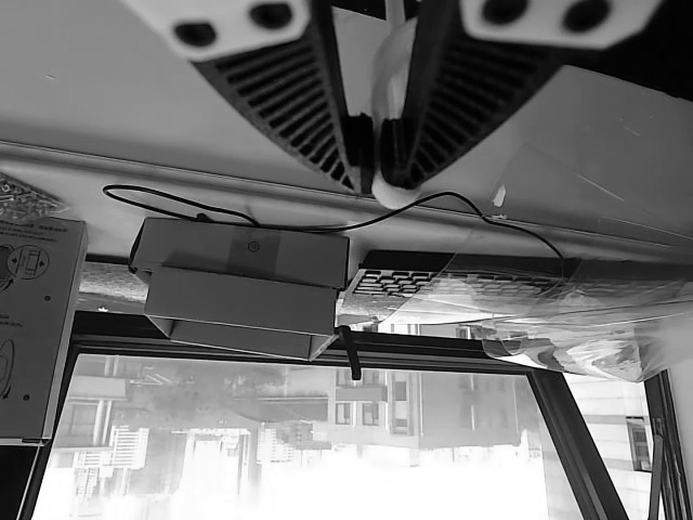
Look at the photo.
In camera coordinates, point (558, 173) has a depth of 46 cm.
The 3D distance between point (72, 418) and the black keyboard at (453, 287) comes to 47 cm.
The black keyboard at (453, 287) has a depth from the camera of 46 cm.
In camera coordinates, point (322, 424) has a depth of 65 cm.
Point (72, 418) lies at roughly 58 cm from the camera.
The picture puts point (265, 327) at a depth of 35 cm.
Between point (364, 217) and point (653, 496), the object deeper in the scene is point (653, 496).
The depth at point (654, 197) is 48 cm.
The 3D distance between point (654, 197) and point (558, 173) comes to 11 cm.
